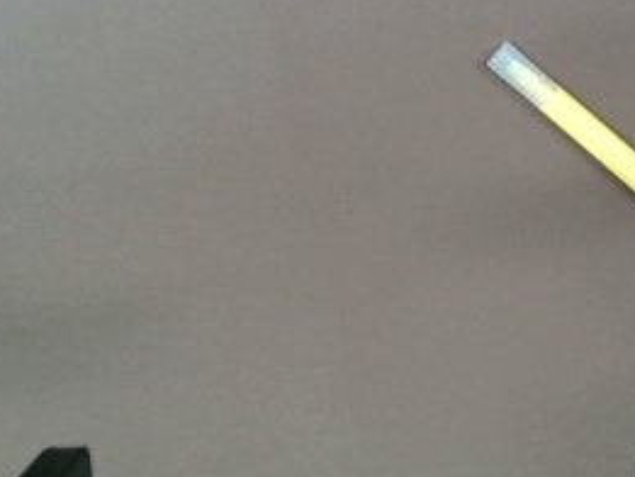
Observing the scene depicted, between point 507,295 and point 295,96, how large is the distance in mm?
157

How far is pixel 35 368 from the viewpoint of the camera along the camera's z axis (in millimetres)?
541

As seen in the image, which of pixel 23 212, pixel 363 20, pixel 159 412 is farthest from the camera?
pixel 159 412

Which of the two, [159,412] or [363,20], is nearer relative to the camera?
[363,20]

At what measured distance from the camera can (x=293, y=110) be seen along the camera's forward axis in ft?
1.584

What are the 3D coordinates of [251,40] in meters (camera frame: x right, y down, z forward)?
(-0.032, -0.100, 0.472)

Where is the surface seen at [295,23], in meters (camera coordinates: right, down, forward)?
(-0.011, -0.108, 0.467)

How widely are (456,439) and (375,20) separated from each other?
240 mm

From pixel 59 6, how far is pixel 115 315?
16.5 cm

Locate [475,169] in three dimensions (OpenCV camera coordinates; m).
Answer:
(0.083, -0.036, 0.487)

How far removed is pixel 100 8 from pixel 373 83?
0.139 m

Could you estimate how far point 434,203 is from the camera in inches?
19.48

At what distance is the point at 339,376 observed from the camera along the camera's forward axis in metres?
0.532

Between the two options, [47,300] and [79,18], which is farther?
[47,300]

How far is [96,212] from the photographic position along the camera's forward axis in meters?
0.508

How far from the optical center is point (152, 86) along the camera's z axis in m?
0.483

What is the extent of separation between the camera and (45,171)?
502 mm

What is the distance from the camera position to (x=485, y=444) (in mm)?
542

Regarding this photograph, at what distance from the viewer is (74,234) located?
51.3cm

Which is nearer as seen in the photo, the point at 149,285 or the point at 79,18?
the point at 79,18

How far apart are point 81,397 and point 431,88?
256 millimetres

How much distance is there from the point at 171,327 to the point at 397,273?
12.5 centimetres

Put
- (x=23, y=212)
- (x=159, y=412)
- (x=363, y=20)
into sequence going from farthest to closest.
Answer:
(x=159, y=412) → (x=23, y=212) → (x=363, y=20)
